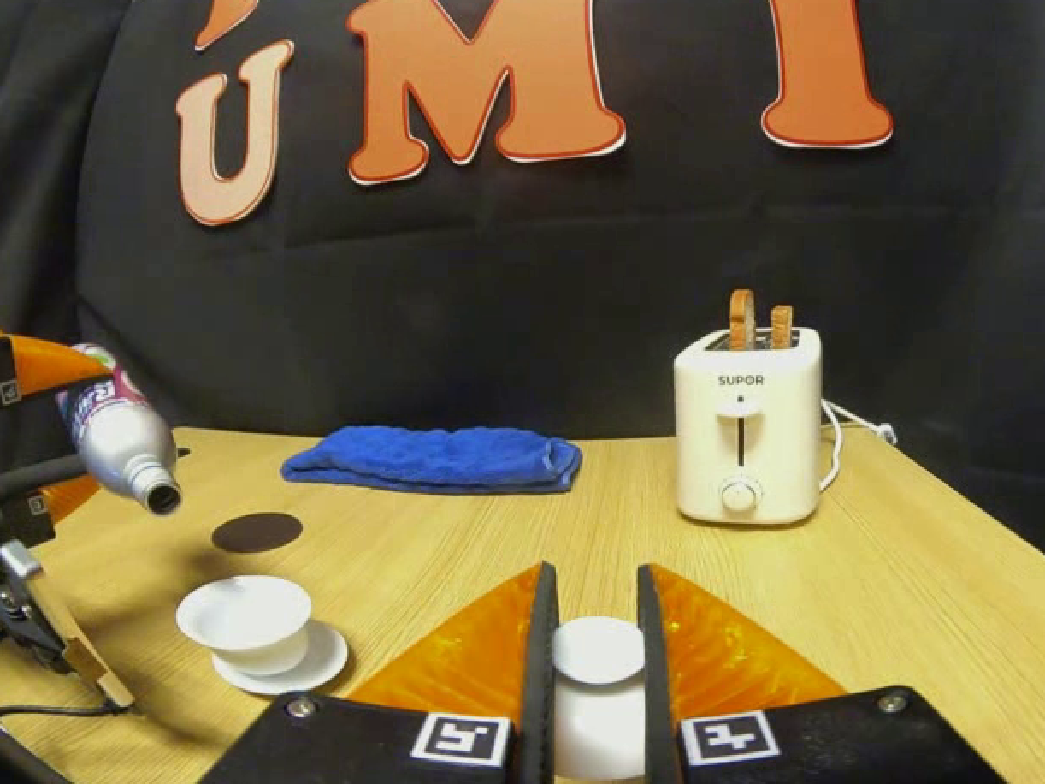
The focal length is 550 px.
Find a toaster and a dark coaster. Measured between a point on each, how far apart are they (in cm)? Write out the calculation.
Toaster: pixel (751, 425), depth: about 40.4 cm
Dark coaster: pixel (257, 533), depth: about 44.7 cm
Difference in the image plane: about 48.6 cm
Depth difference = 44.7 - 40.4 = 4.3 cm
Straight-line distance = sqrt(difference in the image plane^2 + depth difference^2) = sqrt(48.6^2 + 4.3^2) = 48.8 cm
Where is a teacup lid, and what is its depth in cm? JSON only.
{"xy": [601, 651], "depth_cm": 10.9}
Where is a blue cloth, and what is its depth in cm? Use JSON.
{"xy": [435, 459], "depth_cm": 61.0}
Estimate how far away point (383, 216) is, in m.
0.676
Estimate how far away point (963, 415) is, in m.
0.573
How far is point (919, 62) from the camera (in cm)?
48.6
